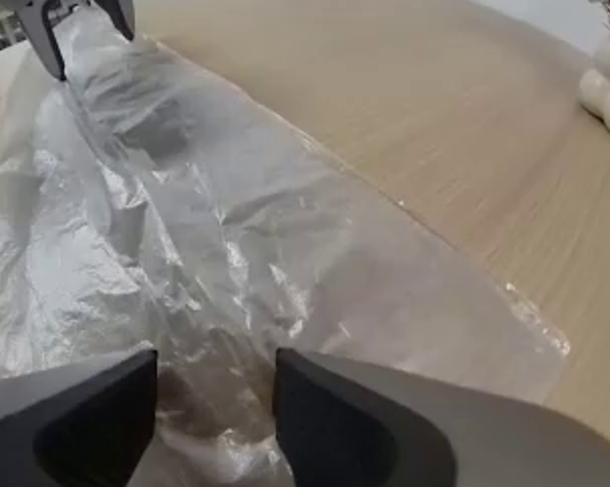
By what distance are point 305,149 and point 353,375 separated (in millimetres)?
139

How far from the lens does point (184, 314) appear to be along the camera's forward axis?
123mm

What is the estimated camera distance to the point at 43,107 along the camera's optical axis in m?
0.18

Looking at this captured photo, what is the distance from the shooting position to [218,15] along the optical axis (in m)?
0.35

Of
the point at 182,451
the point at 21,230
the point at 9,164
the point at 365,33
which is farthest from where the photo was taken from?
the point at 365,33

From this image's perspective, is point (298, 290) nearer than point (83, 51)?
Yes

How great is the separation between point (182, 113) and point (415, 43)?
299mm

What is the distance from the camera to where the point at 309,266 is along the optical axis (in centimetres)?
14.3

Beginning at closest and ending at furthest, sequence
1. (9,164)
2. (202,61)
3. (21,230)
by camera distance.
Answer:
1. (21,230)
2. (9,164)
3. (202,61)

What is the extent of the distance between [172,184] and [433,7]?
57.6cm

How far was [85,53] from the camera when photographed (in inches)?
10.24

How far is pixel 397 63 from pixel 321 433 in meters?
0.32

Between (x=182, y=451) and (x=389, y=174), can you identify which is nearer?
(x=182, y=451)

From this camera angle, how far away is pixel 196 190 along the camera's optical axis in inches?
5.76

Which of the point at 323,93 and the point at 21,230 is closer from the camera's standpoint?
the point at 21,230

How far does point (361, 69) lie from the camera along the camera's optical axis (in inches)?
10.40

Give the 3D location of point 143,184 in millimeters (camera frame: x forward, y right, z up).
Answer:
(144, -85, 31)

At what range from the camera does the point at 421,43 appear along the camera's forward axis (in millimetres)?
323

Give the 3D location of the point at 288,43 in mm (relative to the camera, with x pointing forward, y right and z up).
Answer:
(295, -8, 219)

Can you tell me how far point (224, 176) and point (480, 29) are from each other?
49.2 centimetres

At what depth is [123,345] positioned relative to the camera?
11.3 centimetres

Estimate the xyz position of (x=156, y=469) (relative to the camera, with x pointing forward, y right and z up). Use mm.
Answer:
(97, -51, -91)
